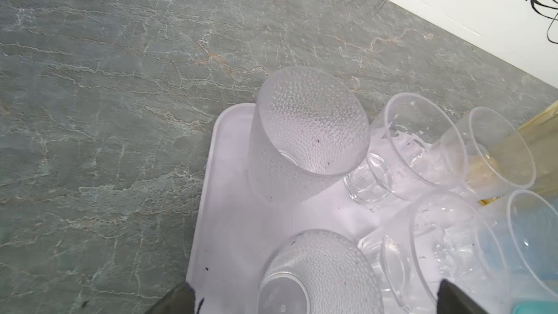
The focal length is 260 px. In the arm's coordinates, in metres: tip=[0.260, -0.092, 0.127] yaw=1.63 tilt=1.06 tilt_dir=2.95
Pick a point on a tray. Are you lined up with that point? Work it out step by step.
Tray: at (243, 227)
Where the gripper would land if lowered straight down: (247, 304)
Gap right in the picture ≈ -0.010 m
Gap up in the picture ≈ 0.051 m
Picture right, in the arm's axes = (cos(yaw), sin(yaw)) = (cos(1.63), sin(1.63)) = (-0.059, 0.998)
Picture up, in the arm's axes = (-sin(yaw), cos(yaw)) = (-0.998, -0.059)
Move = gap right × picture right + gap up × picture up = -0.010 × (-0.059, 0.998) + 0.051 × (-0.998, -0.059) = (-0.050, -0.013) m
New position = tip + move = (0.260, -0.092) + (-0.050, -0.013) = (0.210, -0.105) m
Distance to move = √((-0.050)² + (-0.013)²) = 0.052 m
Lined up (within 0.02 m)? 0.052 ≥ 0.02, so no
